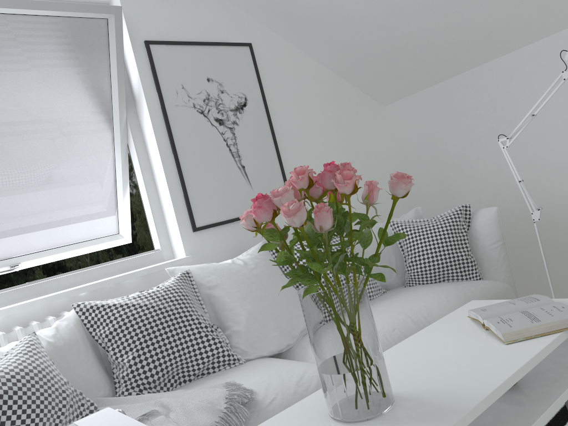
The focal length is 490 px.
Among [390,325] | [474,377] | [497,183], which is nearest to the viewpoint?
[474,377]

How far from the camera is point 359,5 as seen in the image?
9.51ft

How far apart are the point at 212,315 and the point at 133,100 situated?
132 cm

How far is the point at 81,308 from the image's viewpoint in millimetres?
1960

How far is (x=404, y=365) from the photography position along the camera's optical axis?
1.38 m

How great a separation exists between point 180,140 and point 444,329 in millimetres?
1735

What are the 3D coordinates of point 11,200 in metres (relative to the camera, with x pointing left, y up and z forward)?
(1.38, 0.06, 2.49)

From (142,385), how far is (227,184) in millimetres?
1310

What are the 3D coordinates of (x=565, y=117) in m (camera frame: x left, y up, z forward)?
(-1.64, 0.55, 2.87)

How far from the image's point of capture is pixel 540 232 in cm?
310

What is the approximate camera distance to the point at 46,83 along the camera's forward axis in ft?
7.90

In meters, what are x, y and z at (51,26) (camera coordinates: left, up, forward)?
(1.10, 0.89, 2.33)

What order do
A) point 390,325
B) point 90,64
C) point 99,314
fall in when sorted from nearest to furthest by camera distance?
point 99,314
point 390,325
point 90,64

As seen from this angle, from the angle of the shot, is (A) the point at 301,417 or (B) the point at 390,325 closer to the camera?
(A) the point at 301,417

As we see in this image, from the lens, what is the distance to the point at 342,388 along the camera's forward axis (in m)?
1.11

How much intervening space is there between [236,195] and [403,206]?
1.51 m

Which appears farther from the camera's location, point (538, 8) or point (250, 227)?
point (538, 8)

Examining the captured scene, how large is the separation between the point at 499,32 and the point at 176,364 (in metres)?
2.55

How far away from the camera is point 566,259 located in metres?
3.02

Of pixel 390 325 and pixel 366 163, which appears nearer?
pixel 390 325

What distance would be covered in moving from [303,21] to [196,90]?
86 cm

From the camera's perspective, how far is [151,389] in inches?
72.9

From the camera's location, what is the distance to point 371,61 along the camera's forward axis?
3353 mm
